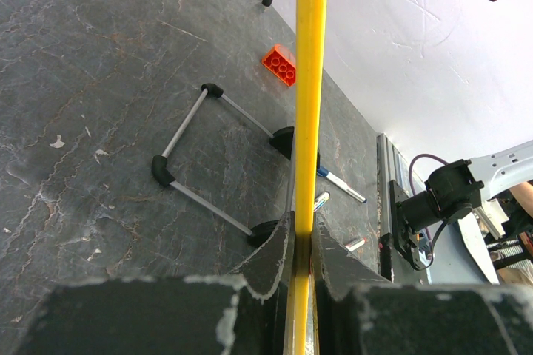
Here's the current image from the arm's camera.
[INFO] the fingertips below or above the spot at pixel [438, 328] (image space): above
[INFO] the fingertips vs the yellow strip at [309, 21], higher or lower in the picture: lower
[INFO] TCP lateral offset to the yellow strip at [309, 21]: right: 0.2 centimeters
